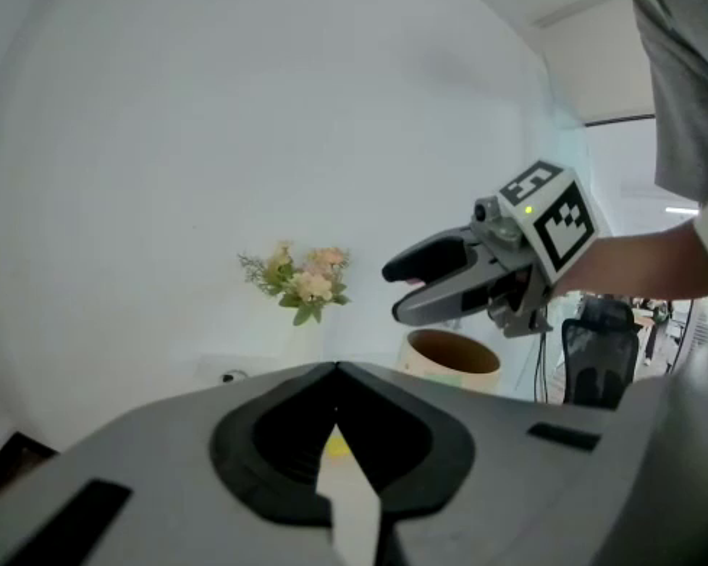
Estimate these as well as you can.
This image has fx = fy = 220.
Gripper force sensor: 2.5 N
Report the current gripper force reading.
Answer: 2.5 N
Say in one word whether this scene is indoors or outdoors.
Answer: Indoors
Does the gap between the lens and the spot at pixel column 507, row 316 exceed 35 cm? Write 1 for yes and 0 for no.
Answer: 0
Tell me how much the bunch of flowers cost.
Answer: I can't tell the price of the flowers from a photo.
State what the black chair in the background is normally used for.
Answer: Sitting on
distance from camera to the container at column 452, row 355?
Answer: about 44.7 cm
